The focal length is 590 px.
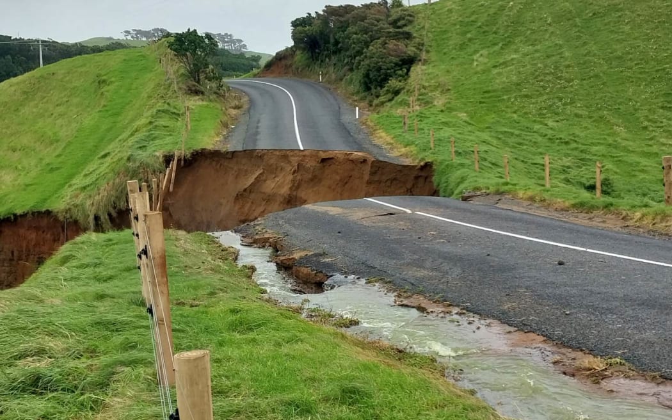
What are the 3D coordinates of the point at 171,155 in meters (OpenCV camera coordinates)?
(-6.21, -2.04, 22.33)

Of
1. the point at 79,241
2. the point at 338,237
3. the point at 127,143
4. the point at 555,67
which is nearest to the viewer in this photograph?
the point at 338,237

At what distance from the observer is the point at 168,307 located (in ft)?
16.4

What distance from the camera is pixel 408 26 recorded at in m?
41.2

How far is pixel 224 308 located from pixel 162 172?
1538cm

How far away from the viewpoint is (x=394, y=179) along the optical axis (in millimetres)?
20594

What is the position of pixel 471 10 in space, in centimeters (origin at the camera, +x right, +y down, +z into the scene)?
(989, -1456, 4325)

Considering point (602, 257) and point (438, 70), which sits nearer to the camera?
point (602, 257)

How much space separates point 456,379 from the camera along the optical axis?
597 cm

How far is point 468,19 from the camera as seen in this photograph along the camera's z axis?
41.9 meters

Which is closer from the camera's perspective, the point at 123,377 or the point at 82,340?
the point at 123,377

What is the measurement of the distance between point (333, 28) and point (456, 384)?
1535 inches

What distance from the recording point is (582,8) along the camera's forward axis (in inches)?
1507

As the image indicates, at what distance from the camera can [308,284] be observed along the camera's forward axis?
1026 cm

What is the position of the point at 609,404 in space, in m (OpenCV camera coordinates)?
(2.42, 1.72, 5.23)

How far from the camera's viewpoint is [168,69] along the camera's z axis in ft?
123

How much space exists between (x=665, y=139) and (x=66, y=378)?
25513 millimetres

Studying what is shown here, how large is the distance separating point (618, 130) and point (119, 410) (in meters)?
25.9

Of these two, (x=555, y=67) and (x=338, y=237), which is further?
(x=555, y=67)

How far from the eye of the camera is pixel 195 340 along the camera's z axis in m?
6.18

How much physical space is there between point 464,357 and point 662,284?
3171 millimetres

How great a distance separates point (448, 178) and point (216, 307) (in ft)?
41.8

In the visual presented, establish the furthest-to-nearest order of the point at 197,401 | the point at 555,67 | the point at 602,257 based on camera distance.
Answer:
the point at 555,67 > the point at 602,257 > the point at 197,401
